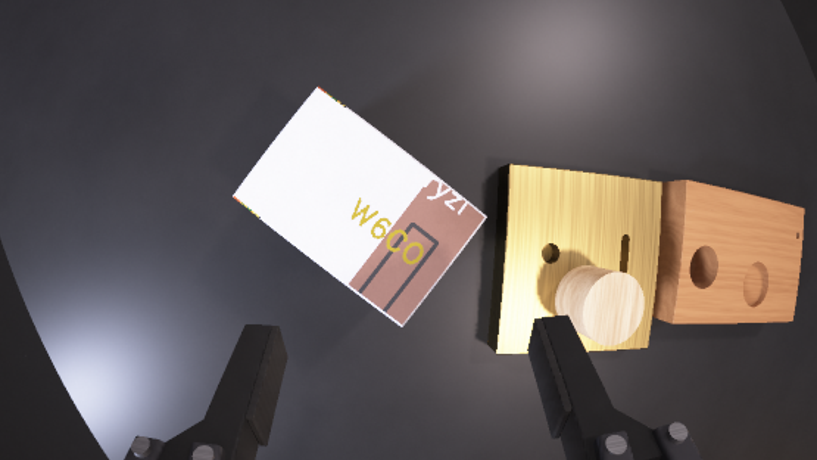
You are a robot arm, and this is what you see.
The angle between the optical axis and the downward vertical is 6 degrees.
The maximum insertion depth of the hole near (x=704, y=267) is 2.2 centimeters.
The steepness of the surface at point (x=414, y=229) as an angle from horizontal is 0 degrees.
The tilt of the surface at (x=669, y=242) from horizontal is 90 degrees.
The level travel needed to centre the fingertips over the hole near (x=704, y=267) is 19.1 centimeters.
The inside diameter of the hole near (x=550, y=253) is 1.1 centimeters.
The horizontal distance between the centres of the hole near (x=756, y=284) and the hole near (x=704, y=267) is 5.7 centimeters.
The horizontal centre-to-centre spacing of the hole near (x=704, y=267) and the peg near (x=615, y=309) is 8.4 centimeters.
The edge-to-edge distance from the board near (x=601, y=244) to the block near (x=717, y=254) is 0.9 centimeters.
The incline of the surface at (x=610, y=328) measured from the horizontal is 0 degrees.
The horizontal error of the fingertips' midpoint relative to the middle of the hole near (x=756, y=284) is 24.7 centimeters.
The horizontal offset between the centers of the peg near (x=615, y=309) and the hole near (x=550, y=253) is 3.3 centimeters.
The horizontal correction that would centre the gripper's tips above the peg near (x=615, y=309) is 10.8 centimeters.
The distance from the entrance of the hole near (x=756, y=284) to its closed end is 0.5 centimeters.
